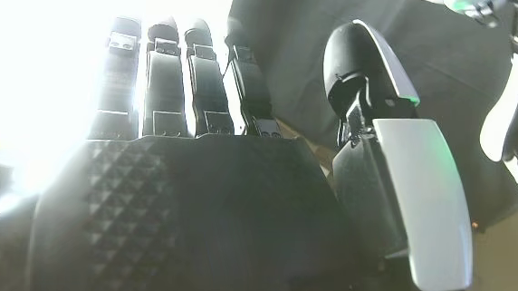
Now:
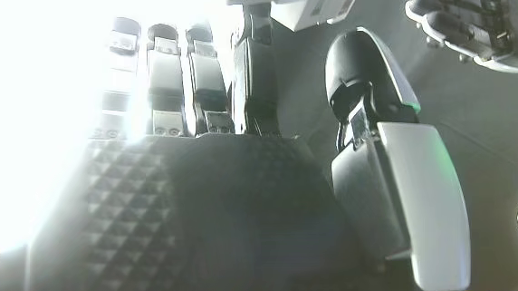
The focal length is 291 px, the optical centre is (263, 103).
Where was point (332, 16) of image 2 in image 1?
out of view
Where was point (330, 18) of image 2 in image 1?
out of view
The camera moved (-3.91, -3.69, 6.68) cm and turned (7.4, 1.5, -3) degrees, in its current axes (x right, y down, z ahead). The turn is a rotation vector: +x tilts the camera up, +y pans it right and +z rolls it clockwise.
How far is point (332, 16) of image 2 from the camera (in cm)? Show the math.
In image 1: out of view, so can't triangulate
Depth by eye ≈ 22.3 cm
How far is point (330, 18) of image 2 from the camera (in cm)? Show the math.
In image 1: out of view, so can't triangulate
Depth by eye ≈ 22.4 cm
